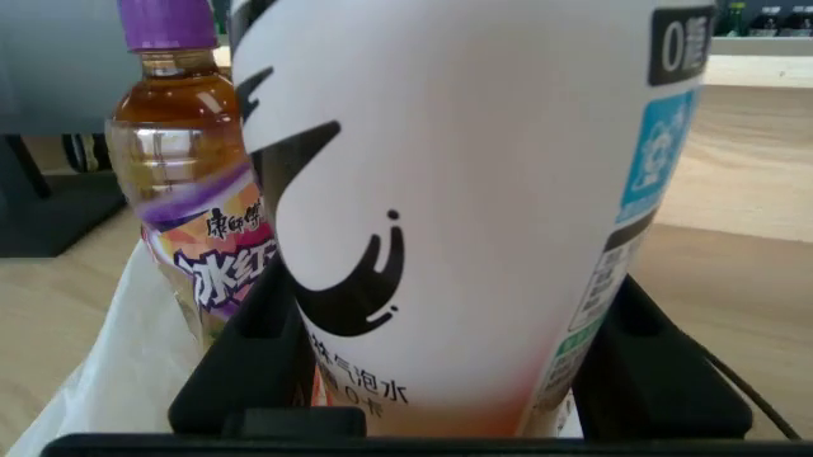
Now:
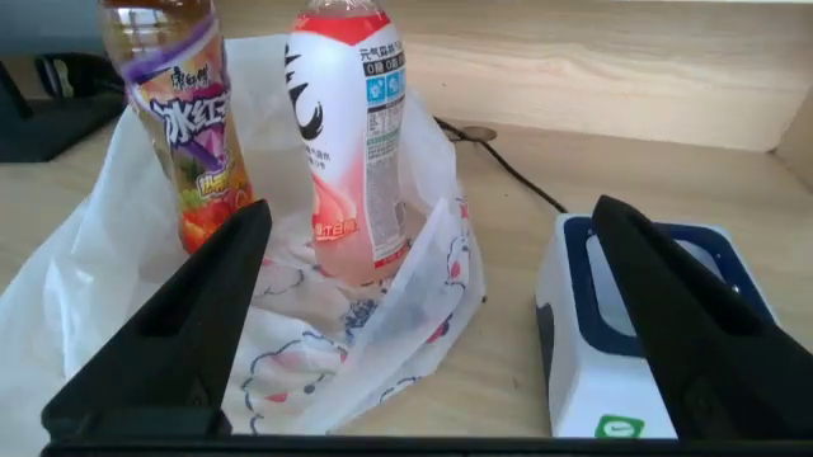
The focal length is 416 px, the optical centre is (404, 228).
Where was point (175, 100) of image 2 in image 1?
[211, 253]
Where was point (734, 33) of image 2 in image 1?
out of view
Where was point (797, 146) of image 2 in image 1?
out of view
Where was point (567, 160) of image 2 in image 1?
[680, 269]
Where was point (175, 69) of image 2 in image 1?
[214, 212]
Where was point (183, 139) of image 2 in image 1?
[218, 299]
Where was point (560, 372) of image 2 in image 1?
out of view
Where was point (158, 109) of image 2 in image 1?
[185, 265]
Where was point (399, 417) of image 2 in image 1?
out of view
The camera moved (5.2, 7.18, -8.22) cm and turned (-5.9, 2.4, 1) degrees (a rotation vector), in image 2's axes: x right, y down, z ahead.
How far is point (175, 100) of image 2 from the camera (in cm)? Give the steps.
In image 1: (211, 253)
Lens distortion: small
Corrected for the turn = (211, 253) rotated by (5.9, -2.4, -1) degrees = (190, 214)
Disparity in y = 214 − 100 = 114 px
Pixels from centre = 214 − 228 = -14 px
Depth = (focal length × move down − pixels from centre × move ahead) ÷ disparity = (416 × 7.18 − (-14) × (-8.22)) ÷ 114 = (2986.88 − 115.08) ÷ 114 = 2871.8 ÷ 114 = 25.2 cm
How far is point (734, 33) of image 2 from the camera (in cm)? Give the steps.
In image 1: out of view, so can't triangulate
Depth ≈ 41.7 cm
